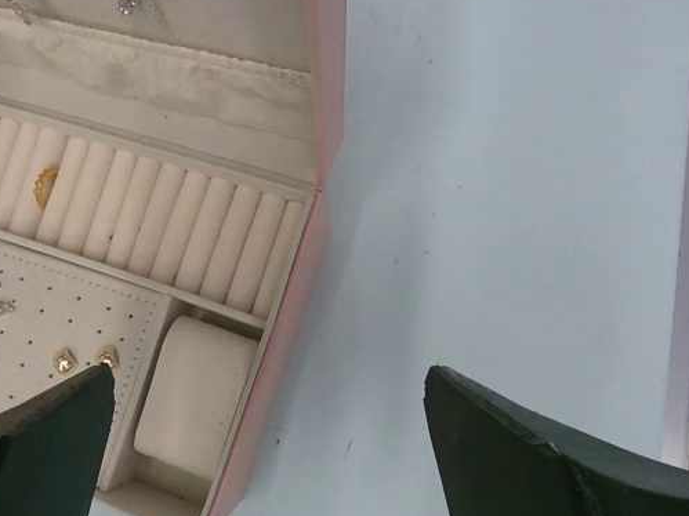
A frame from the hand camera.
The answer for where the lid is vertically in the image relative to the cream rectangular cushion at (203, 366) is up.
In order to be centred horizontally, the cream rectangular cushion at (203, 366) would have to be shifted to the right.
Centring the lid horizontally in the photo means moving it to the right.
